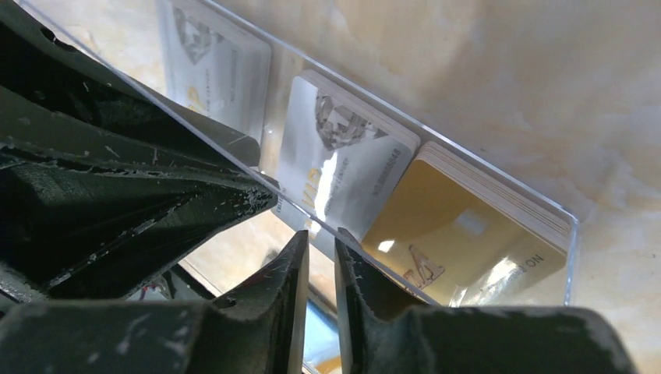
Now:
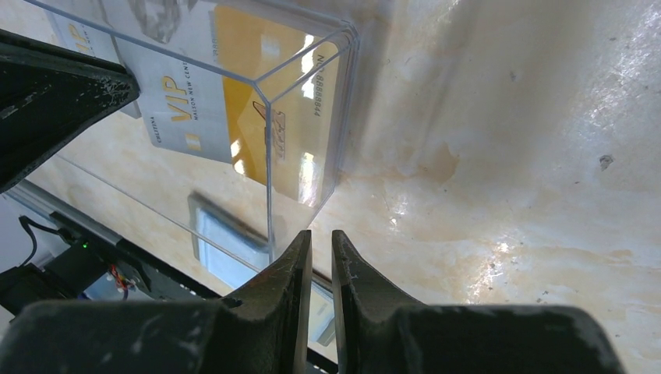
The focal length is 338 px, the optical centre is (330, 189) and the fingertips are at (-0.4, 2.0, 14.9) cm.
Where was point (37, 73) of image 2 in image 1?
[190, 184]
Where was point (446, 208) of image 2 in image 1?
out of view
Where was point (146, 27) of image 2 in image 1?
[321, 128]
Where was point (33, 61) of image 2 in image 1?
[191, 175]
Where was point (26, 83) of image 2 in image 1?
[174, 193]
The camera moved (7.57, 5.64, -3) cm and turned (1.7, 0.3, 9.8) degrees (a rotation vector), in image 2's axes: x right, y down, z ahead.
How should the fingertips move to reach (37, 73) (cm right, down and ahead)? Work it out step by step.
Same point in image 1: (190, 184)
Lens distortion: small
Corrected for the turn = (190, 184) rotated by (-1.7, -0.3, -9.8) degrees = (190, 218)
Parallax in x = 190 − 37 = 153 px
Pixels from centre = 190 − 330 = -140 px
Depth = (focal length × move right − pixels from centre × move ahead) / parallax = (338 × 7.57 − (-140) × (-3)) / 153 = (2558.66 − 420) / 153 = 2138.66 / 153 = 14.0 cm
Right of the camera ≈ -12.3 cm
Down from the camera ≈ -4.9 cm
From the fingertips = (right, down, depth) − fingertips = (-12.3, -4.9, 14.0) − (-0.4, 2.0, 14.9) = (-11.9, -6.9, -0.9) cm
Between the fingers? no
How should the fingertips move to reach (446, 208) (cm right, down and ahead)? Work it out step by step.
Same point in image 1: out of view, so can't triangulate
Depth by eye ≈ 16.1 cm
Right of the camera = (x − centre x) × depth / focal length = (446 − 330) × 16.1 / 338 = 5.5 cm
Down from the camera = (y − centre y) × depth / focal length = (208 − 189) × 16.1 / 338 = 0.9 cm
From the fingertips = (right, down, depth) − fingertips = (5.5, 0.9, 16.1) − (-0.4, 2.0, 14.9) = (5.9, -1.1, 1.2) cm
Between the fingers? no
